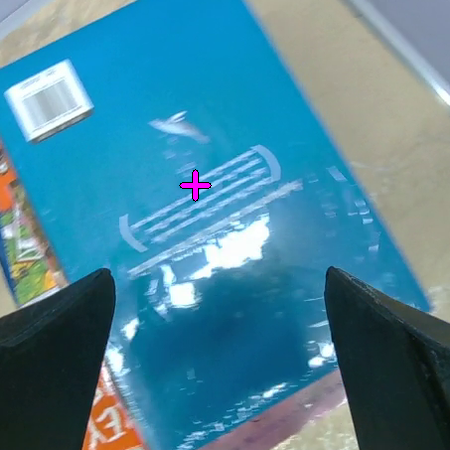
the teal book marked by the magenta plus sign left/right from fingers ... left: 1.2 cm
